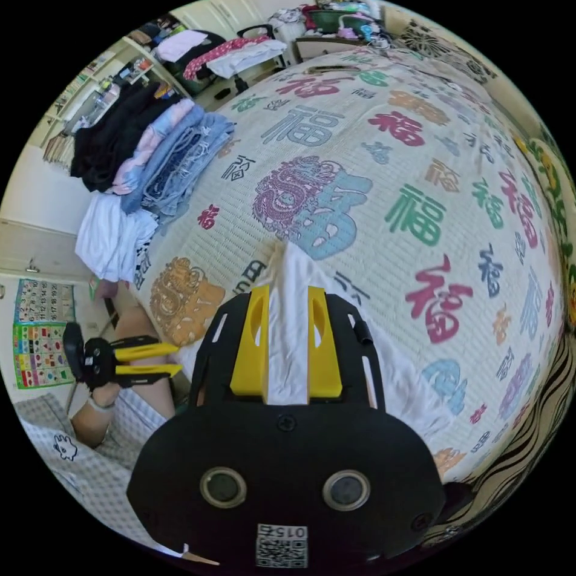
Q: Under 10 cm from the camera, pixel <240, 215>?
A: No
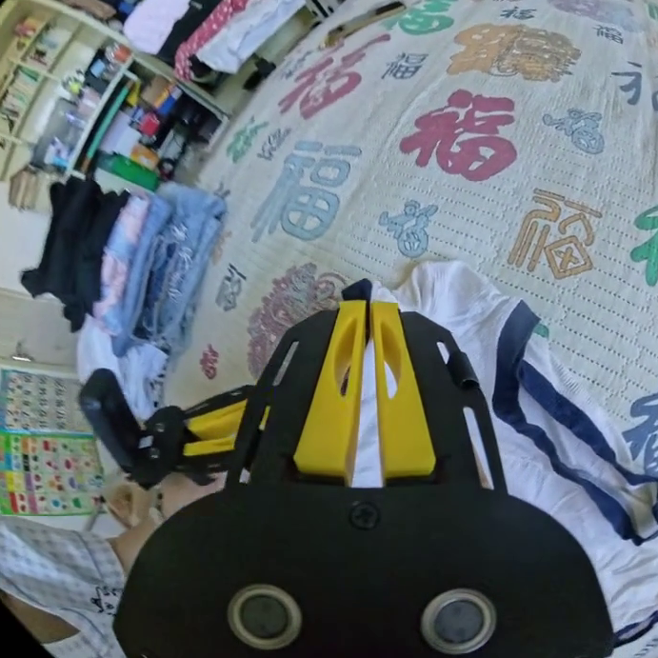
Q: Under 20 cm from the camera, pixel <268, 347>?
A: No
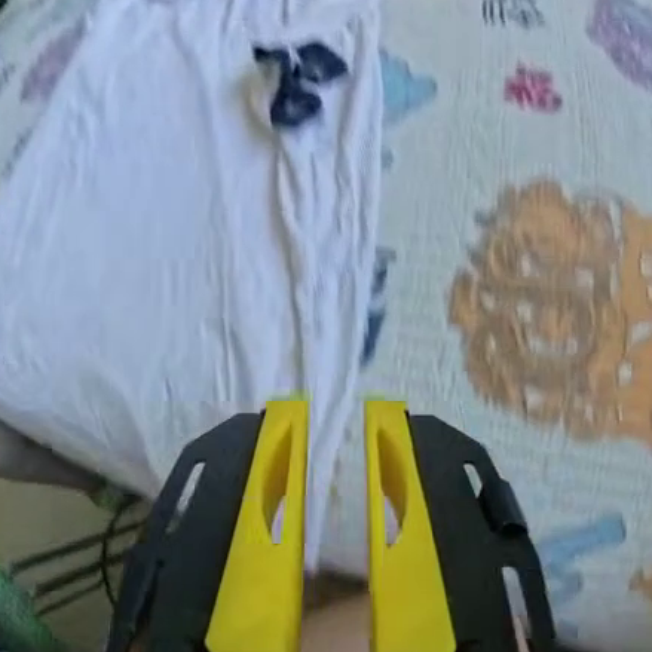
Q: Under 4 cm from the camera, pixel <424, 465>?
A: No
